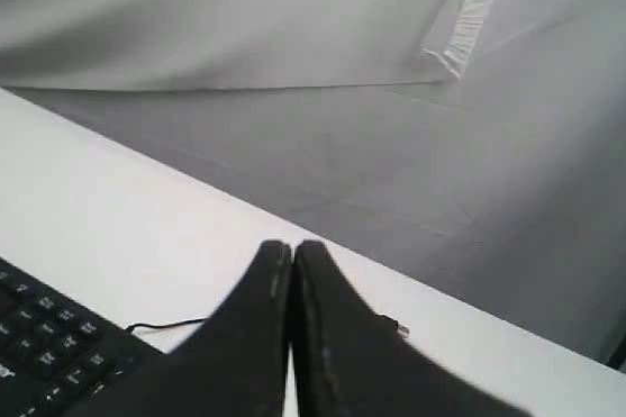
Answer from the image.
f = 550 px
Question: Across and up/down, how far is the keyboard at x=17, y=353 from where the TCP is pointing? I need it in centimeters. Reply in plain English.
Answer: 17.0 centimetres left and 17.0 centimetres down in the gripper's own frame.

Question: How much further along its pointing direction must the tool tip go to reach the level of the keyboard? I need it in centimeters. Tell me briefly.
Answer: Something like 19.1 centimetres.

